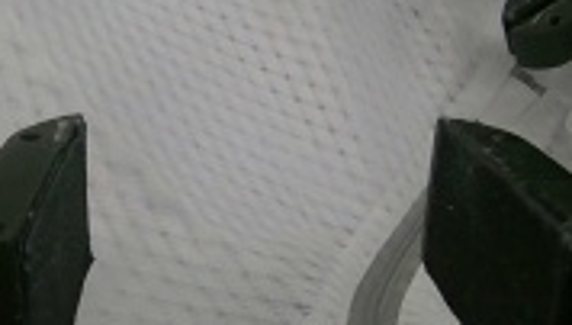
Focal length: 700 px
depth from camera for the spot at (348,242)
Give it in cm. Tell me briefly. The spot at (348,242) sits 20.2 centimeters from the camera.
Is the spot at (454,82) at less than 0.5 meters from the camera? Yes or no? Yes.
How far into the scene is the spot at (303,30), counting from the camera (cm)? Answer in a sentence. The distance between the lens and the spot at (303,30) is 22.8 centimeters.
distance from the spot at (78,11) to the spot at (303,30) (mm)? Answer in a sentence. In the real scene, the spot at (78,11) and the spot at (303,30) are separated by 73 millimeters, point to point.
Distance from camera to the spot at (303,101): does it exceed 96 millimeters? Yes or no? Yes.
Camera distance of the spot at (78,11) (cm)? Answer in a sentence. From where the picture was taken, the spot at (78,11) is about 19.2 centimeters away.
